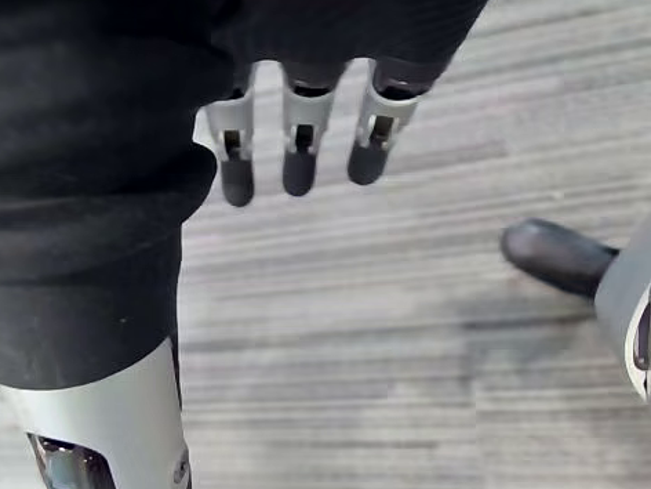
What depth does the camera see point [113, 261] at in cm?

I'd estimate 5.6 centimeters.

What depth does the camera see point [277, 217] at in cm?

I'd estimate 59.1 centimeters.

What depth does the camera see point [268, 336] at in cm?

I'd estimate 56.5 centimeters.

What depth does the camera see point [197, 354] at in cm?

I'd estimate 57.7 centimeters.

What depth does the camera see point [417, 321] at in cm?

I'd estimate 53.9 centimeters.

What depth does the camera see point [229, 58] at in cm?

I'd estimate 6.2 centimeters.

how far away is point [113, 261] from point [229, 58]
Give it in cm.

approx 3.4 centimeters

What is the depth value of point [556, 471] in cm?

About 48.9 centimeters.

